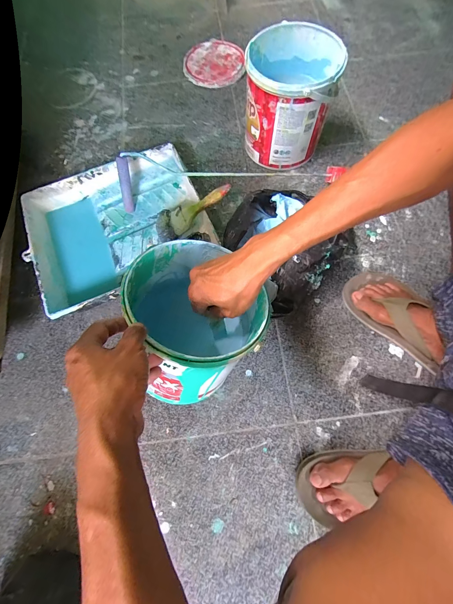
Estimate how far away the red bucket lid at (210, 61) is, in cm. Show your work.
Edges: (183, 63), (244, 63)
Actual size ≈ 17.7 cm
Size in pixels = 244 - 183 = 61 px
Focal length ≈ 260 px
Depth = focal length · actual size / size in pixels = 260 · 17.7 / 61 = 75.4 cm
